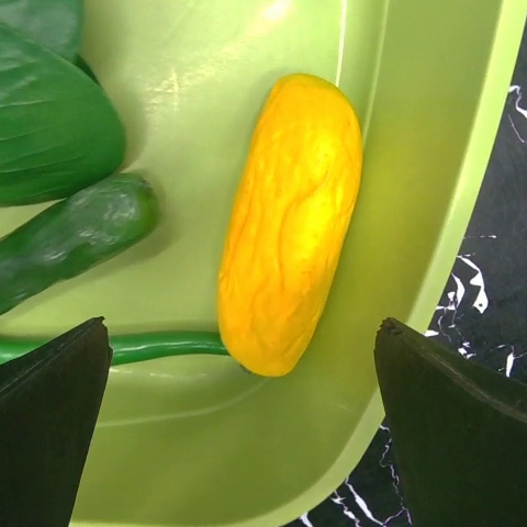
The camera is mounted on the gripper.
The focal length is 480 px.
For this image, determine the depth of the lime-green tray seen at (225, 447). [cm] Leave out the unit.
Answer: 20.8
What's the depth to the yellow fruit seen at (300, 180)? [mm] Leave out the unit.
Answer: 174
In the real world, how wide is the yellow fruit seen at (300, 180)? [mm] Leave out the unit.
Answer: 45
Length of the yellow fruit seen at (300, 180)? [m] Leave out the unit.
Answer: 0.118
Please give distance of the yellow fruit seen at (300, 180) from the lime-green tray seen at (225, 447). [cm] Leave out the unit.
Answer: 11.9
